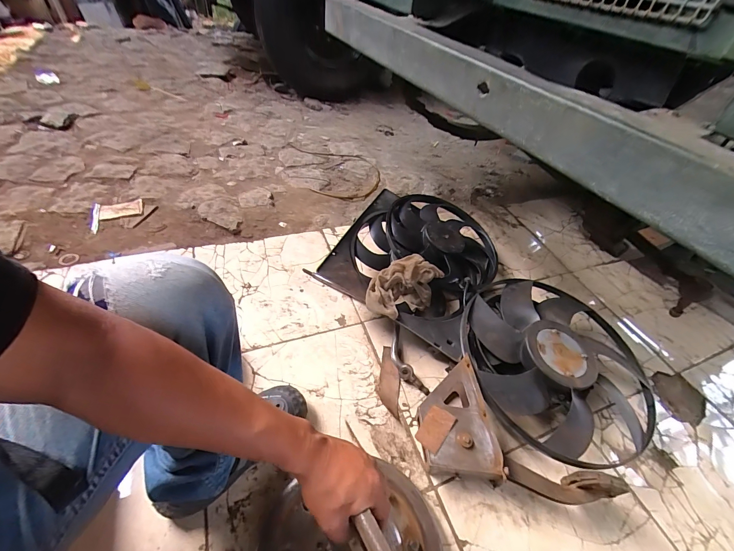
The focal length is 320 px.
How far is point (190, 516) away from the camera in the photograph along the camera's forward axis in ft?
1.749

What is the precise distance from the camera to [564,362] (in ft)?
2.369

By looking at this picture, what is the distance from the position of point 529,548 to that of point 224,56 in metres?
2.321

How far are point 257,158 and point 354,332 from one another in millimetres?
848

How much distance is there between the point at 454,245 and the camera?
0.925 meters

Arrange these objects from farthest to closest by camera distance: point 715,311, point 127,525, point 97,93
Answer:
1. point 97,93
2. point 715,311
3. point 127,525

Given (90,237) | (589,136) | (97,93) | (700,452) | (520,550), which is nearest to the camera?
(589,136)

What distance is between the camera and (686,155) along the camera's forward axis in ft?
1.227

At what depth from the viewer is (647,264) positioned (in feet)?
3.778

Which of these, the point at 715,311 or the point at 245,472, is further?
the point at 715,311

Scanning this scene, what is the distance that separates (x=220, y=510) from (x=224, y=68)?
189.2cm

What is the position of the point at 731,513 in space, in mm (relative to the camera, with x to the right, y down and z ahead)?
(736, 480, 636)

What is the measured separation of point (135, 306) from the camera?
0.290 meters

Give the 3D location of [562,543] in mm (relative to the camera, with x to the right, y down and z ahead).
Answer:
(362, 497, 584)

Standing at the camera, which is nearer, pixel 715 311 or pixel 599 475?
pixel 599 475

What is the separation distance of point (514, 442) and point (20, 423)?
0.789 metres

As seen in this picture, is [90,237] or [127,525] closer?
[127,525]

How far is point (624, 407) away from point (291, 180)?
1233 millimetres

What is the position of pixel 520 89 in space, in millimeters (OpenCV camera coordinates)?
(249, -302, 511)

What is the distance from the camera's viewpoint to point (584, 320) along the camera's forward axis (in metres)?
0.921

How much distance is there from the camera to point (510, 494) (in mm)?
625

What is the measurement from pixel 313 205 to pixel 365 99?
0.665m

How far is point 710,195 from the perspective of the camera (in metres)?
0.373
